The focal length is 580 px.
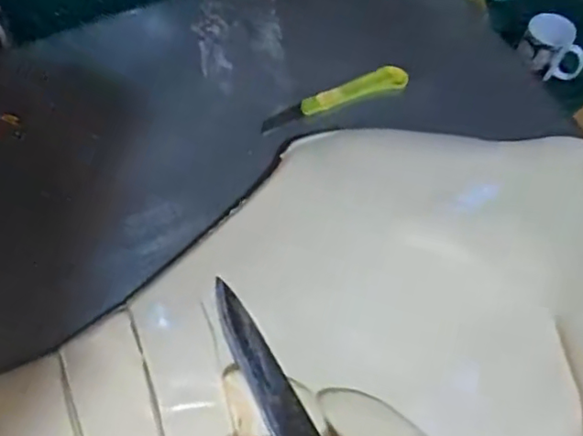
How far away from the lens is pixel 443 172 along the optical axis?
62.2 cm

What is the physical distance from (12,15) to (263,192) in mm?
390

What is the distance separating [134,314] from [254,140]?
0.800 feet

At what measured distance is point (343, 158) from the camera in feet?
2.067

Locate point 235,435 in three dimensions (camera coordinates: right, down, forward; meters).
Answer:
(-0.049, 0.189, 0.506)

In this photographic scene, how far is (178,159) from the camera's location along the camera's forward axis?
2.212 ft

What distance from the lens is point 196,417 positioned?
20.37 inches

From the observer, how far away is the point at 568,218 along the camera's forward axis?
1.864 feet

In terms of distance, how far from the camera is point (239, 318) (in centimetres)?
54.7

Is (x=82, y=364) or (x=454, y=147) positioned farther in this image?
(x=454, y=147)

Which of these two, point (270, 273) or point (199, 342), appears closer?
point (199, 342)

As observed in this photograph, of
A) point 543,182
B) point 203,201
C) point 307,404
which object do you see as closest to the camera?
point 307,404

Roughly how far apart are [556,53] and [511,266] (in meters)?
0.603

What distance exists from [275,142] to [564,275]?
0.335 metres

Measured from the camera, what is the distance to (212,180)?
67.1 centimetres

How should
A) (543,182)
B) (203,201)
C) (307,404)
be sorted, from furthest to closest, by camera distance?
(203,201), (543,182), (307,404)

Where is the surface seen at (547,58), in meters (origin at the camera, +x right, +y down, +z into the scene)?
(0.452, -0.282, 1.030)

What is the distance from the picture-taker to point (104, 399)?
521mm

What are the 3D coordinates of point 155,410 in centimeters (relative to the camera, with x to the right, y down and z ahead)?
(-12.1, 17.2, 52.0)

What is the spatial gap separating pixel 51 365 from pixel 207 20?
0.455 metres

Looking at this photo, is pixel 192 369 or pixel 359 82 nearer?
pixel 192 369

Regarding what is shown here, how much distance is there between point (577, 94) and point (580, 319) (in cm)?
65.6

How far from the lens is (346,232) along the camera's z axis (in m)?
0.622
